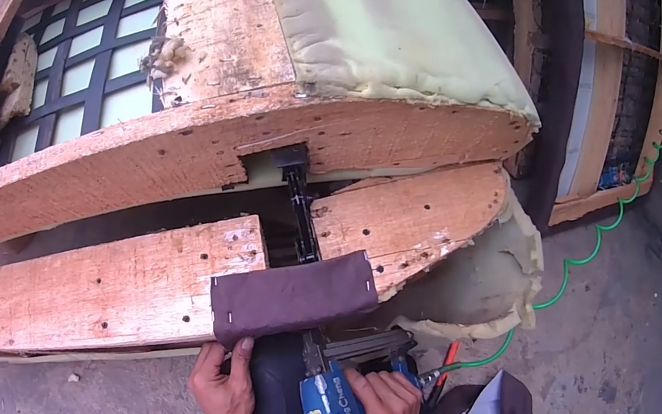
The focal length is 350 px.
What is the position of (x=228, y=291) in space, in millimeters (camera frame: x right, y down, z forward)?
(-104, 86, 336)

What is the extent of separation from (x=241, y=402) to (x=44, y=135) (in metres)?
0.446

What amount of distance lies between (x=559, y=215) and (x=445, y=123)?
929mm

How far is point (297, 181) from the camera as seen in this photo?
12.74 inches

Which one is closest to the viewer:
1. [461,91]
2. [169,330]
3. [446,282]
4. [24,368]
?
[461,91]

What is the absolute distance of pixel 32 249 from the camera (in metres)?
0.939

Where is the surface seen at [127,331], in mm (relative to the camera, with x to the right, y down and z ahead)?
(-218, 133, 307)

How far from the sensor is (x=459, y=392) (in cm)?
71.8

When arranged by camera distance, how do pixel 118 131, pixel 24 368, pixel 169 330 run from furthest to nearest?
pixel 24 368, pixel 169 330, pixel 118 131

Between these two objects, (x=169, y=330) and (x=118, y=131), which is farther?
(x=169, y=330)

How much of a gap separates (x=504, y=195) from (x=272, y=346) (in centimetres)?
35.2

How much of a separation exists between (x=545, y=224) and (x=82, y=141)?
1.173m

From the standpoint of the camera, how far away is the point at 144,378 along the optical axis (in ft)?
2.405

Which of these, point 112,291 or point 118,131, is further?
point 112,291

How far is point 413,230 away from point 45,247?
1.278 m

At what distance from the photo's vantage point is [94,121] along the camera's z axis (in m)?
0.359

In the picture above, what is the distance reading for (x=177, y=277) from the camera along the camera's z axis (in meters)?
0.337

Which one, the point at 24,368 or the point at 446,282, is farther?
the point at 24,368

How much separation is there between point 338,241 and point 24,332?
0.415 meters

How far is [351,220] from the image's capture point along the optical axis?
0.374 metres

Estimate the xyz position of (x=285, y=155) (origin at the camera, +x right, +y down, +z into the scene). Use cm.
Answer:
(-3.9, -4.5, 29.6)

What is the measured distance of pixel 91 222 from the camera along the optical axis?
0.919 m

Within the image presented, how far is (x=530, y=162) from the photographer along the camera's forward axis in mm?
1049
